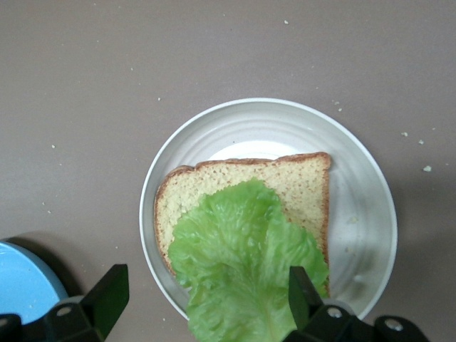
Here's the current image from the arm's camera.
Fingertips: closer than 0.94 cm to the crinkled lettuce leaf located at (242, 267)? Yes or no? no
